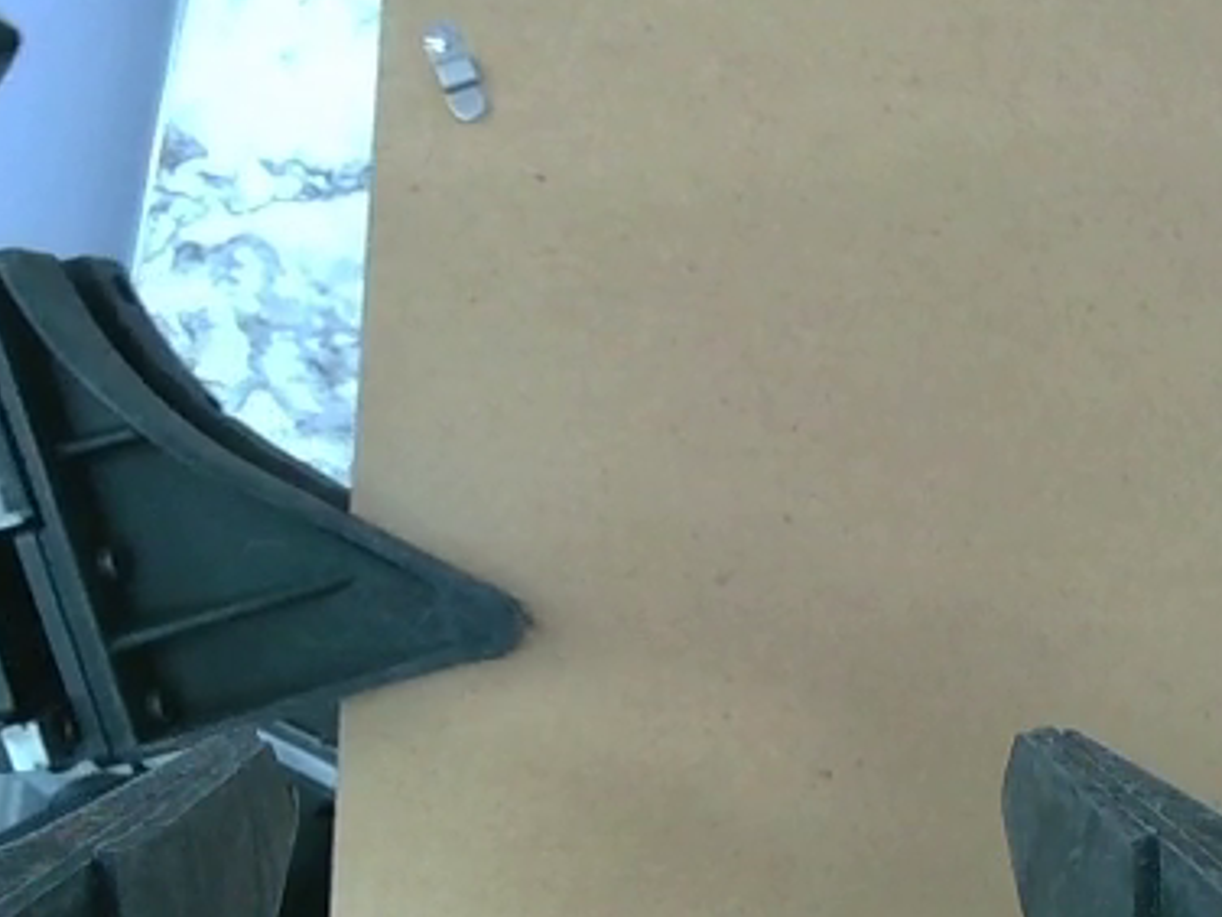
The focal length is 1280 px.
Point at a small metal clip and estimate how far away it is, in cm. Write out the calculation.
Pixel: (446, 47)
Endpoints: (437, 24), (475, 117)
Size in the image = √((475 − 437)² + (117 − 24)²) = 100 px
Physical size ≈ 2.2 cm
Distance = focal length × physical size / size in the image = 1280 × 2.2 / 100 = 28.2 cm
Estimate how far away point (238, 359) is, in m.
0.617
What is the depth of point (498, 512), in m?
0.279
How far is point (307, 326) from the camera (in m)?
0.591
